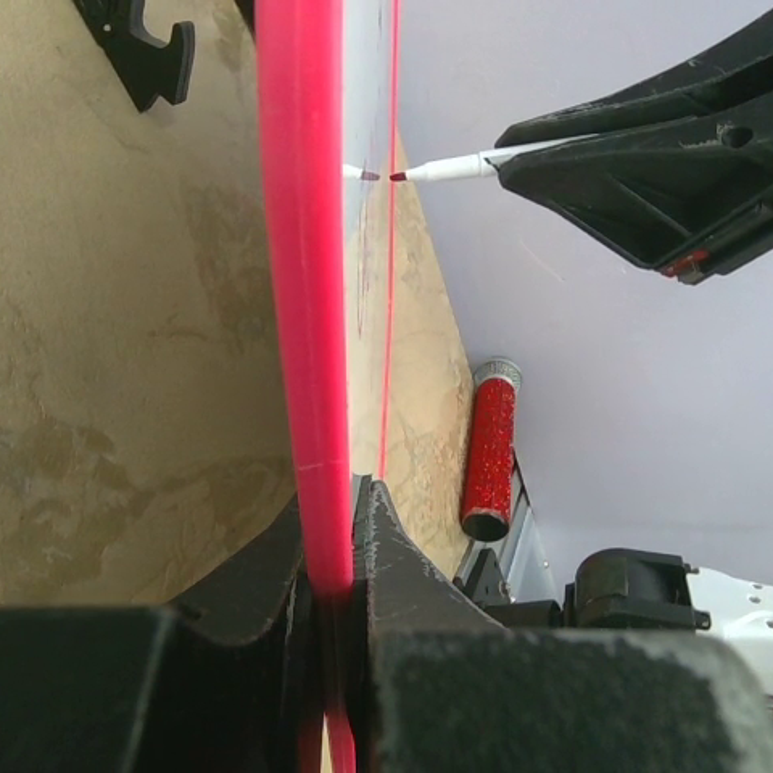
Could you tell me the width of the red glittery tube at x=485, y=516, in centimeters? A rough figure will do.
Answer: 4 cm
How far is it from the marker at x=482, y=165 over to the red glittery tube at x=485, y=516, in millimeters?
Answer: 338 mm
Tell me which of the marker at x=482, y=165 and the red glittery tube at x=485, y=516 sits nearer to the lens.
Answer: the marker
